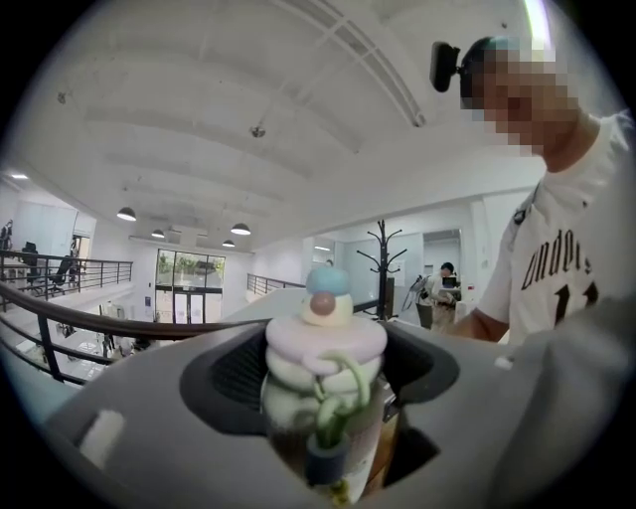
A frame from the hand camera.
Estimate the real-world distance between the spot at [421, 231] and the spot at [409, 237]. 33.9 centimetres
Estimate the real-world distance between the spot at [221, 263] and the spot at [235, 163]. 516.3 centimetres
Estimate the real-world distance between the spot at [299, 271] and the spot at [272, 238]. 176.7 centimetres
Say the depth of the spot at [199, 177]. 304.2 centimetres
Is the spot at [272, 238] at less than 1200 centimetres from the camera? yes
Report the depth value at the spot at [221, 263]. 637.6 centimetres
